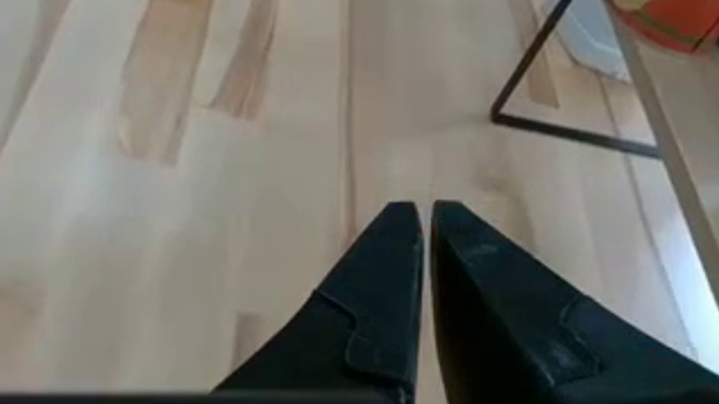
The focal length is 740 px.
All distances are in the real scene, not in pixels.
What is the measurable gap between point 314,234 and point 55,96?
0.163 metres

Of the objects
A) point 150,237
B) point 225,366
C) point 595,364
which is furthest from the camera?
point 150,237

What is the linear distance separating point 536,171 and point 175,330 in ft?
0.866

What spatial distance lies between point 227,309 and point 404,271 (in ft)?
0.979

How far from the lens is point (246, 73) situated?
470 millimetres

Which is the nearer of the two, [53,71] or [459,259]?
[459,259]

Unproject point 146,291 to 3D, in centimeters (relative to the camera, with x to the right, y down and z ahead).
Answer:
(-10.2, 4.2, 36.2)

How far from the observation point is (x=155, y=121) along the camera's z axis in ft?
1.391

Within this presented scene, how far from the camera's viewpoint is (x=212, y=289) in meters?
0.373

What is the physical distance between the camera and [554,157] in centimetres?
51.6

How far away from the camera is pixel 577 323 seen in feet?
0.234

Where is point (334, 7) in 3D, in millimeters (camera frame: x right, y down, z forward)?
(-19, -144, 541)

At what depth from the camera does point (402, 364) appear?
2.57 inches

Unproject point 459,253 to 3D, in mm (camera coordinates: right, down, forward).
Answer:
(12, 6, 88)

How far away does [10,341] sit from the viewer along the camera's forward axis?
1.076 ft

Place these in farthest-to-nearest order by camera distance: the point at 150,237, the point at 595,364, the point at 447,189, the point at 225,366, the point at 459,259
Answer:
the point at 447,189
the point at 150,237
the point at 225,366
the point at 459,259
the point at 595,364

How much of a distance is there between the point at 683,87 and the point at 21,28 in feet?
1.210

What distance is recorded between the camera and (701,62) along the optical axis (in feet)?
1.211

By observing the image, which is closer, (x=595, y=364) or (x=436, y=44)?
(x=595, y=364)

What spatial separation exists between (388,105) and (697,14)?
0.679 ft

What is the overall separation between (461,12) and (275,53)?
17.8 centimetres

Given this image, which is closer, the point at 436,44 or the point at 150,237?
the point at 150,237

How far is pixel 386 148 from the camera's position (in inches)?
18.50
